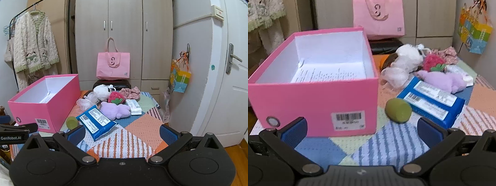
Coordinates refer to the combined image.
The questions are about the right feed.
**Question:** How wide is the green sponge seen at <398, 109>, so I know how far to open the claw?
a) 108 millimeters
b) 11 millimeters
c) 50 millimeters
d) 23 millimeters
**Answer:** c)

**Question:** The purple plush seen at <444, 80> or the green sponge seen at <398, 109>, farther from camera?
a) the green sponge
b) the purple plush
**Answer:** b)

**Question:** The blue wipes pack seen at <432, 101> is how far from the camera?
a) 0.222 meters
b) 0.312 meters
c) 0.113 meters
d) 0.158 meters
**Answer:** b)

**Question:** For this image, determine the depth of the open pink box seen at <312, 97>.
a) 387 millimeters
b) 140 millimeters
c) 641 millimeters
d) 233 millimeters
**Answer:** d)

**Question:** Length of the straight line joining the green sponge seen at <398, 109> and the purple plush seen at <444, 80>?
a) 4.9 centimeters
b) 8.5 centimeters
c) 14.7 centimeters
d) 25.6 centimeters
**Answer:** c)

